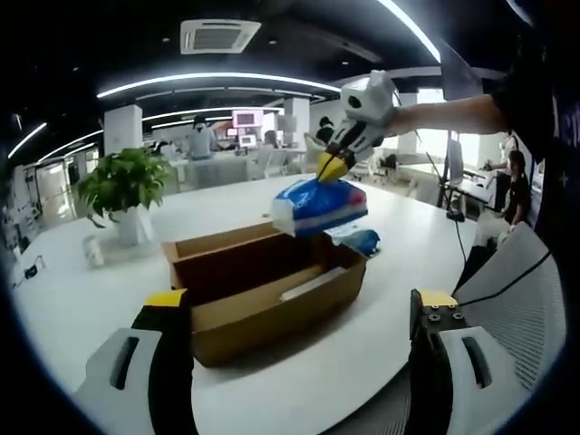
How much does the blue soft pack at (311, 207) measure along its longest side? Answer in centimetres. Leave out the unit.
15
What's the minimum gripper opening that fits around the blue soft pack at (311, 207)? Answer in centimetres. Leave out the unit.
8
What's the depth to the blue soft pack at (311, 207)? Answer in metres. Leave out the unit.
0.25
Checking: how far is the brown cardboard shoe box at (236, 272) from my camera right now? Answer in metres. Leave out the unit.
0.33
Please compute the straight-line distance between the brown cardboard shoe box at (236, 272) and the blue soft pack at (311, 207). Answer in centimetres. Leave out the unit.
19
